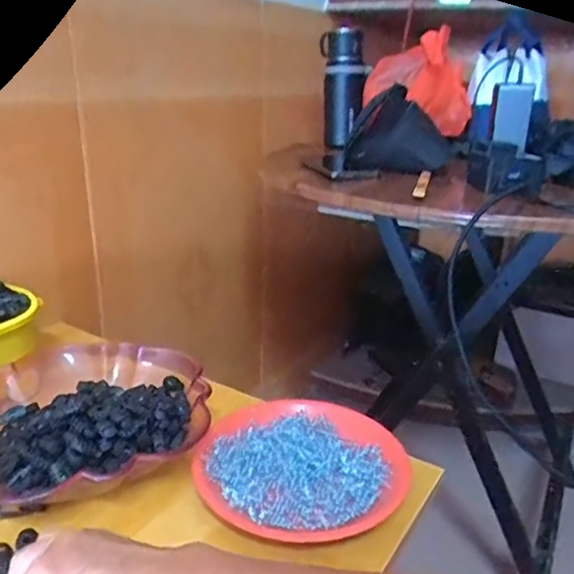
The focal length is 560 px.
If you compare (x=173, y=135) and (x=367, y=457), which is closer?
(x=367, y=457)

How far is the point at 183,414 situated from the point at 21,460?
5.68 inches

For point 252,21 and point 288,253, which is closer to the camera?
point 252,21

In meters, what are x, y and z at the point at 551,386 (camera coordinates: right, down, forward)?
(0.732, 0.276, 1.558)

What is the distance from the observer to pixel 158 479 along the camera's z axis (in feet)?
1.658

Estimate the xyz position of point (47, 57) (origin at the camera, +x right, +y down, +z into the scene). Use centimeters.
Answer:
(-33.5, -32.1, 78.6)

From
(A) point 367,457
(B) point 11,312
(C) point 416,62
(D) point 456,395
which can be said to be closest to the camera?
(A) point 367,457

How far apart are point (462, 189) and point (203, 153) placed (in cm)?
57.6

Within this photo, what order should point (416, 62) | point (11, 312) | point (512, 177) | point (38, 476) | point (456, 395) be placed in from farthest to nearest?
point (456, 395)
point (416, 62)
point (512, 177)
point (11, 312)
point (38, 476)

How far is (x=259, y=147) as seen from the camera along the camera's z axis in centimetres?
123.7

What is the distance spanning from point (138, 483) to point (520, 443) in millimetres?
1187

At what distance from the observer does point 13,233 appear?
30.76 inches

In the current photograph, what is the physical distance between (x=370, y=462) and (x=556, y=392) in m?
1.250

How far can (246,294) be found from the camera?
139.5cm

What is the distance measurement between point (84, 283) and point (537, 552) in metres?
0.839

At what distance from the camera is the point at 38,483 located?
1.525ft

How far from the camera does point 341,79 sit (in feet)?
3.885

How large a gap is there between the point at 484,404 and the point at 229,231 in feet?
2.551

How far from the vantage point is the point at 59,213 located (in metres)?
0.823

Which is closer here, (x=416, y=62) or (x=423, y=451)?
(x=416, y=62)

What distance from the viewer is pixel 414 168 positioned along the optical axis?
91.1 cm

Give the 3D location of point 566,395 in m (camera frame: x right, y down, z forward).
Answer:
(0.777, 0.301, 1.564)

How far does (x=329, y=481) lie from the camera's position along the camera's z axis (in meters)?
0.510
